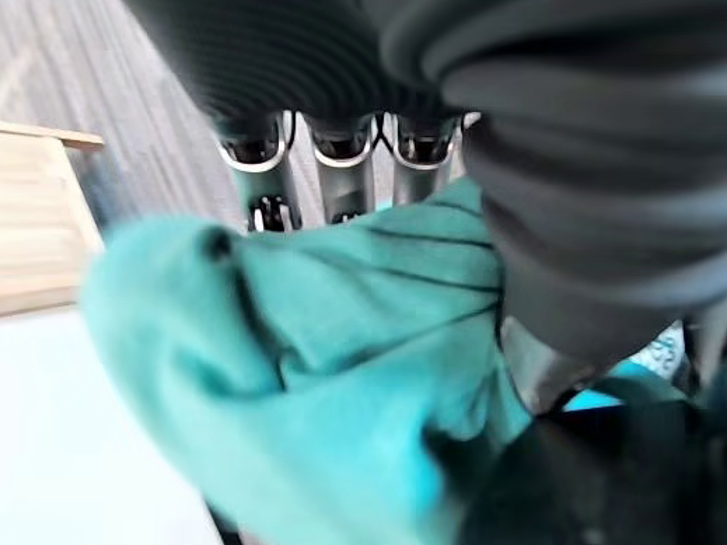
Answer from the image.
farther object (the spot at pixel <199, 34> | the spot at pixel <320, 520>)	The spot at pixel <320, 520>
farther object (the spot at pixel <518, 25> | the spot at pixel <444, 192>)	The spot at pixel <444, 192>
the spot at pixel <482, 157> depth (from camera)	0.065 metres
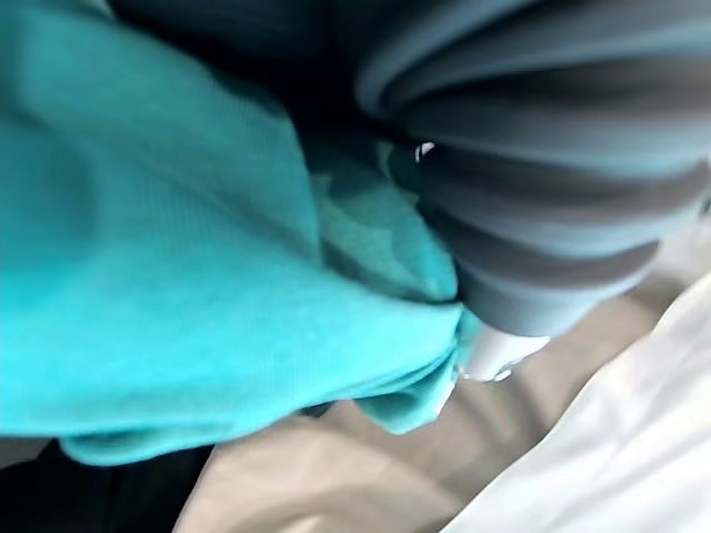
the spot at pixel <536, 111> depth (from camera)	0.066 metres
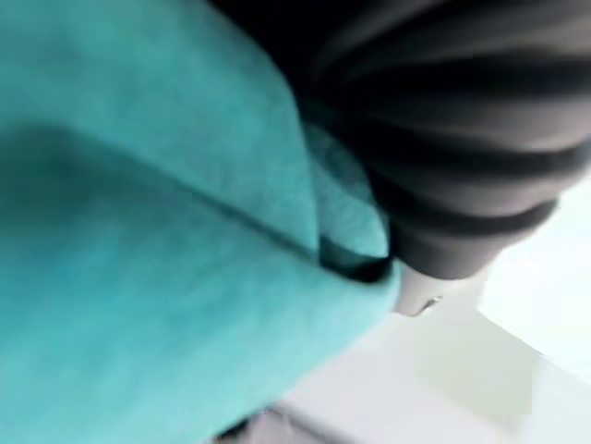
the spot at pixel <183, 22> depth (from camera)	0.052 metres
